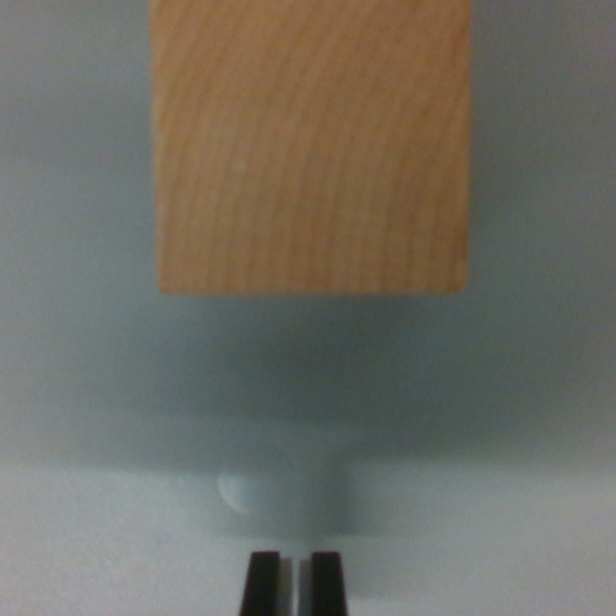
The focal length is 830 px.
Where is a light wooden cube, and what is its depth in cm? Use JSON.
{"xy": [312, 89], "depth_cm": 11.4}
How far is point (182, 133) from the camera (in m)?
0.11
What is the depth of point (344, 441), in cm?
16.0
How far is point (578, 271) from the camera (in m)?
0.16
